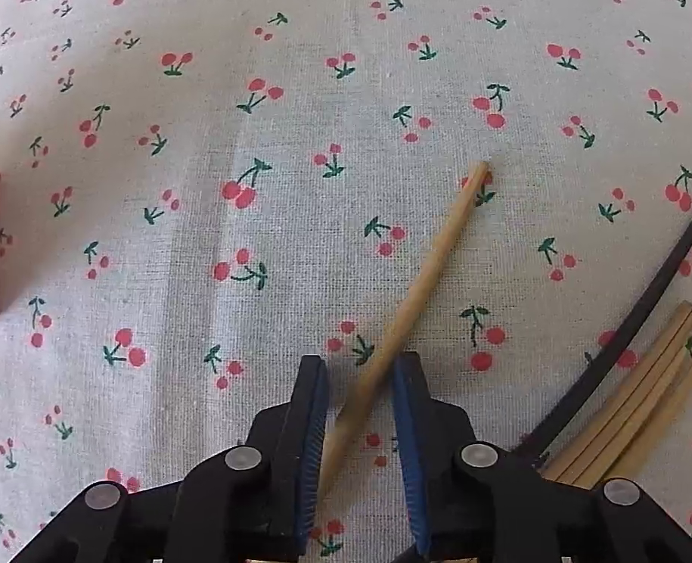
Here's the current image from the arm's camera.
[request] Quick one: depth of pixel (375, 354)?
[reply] approximately 13.0 cm
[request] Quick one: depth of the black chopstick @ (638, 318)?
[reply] approximately 12.2 cm
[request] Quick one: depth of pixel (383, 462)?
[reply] approximately 12.4 cm
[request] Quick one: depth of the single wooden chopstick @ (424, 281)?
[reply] approximately 13.3 cm
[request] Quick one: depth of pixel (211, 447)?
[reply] approximately 12.8 cm
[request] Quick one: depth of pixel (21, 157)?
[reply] approximately 15.8 cm
